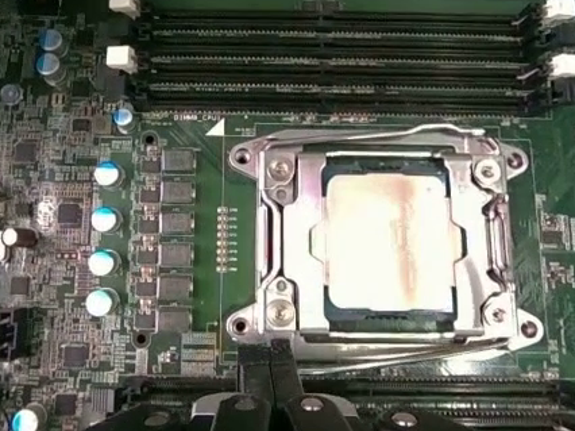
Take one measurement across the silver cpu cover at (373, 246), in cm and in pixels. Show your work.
Physical size: about 8.2 cm
Opposite edges: (256, 251), (508, 241)
Apparent size = sqrt((508 - 256)^2 + (251 - 241)^2) = 252 px
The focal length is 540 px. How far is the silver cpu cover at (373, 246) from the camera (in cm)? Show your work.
Distance = focal length * physical size / apparent size = 540 * 8.2 / 252 = 17.6 cm
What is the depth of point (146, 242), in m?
0.177
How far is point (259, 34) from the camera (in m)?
0.190
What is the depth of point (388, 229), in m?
0.172
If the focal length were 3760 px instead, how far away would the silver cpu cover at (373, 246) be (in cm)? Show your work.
Distance = focal length * physical size / apparent size = 3760 * 8.2 / 252 = 122.3 cm
